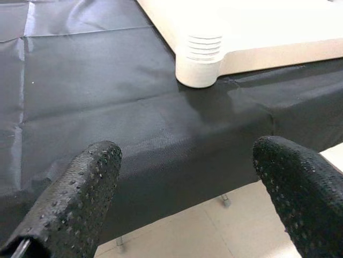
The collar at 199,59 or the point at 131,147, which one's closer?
The point at 131,147

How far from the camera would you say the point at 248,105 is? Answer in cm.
About 25.6 centimetres

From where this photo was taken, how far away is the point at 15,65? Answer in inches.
About 10.9 inches

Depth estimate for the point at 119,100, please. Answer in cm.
About 24.8 centimetres

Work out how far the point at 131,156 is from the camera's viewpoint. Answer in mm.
About 203 millimetres

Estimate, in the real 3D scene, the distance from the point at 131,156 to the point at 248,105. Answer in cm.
About 15.1 centimetres

